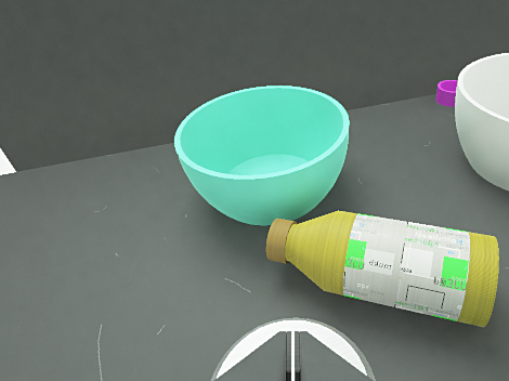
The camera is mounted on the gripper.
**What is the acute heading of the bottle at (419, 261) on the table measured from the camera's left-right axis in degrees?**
23 degrees.

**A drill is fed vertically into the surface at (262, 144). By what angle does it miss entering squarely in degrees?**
60 degrees.

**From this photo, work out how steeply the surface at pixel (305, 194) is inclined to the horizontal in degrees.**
78 degrees.

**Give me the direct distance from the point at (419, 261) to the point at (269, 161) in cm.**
20.5cm.

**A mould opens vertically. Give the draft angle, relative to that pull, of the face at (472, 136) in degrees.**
11 degrees.

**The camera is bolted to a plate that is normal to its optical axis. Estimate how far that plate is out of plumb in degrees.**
39 degrees.

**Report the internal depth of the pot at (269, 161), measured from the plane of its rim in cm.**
6.4cm.

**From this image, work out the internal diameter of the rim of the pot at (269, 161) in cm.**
13.4cm.

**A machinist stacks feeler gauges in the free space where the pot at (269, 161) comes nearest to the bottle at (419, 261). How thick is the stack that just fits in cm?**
1.2cm.

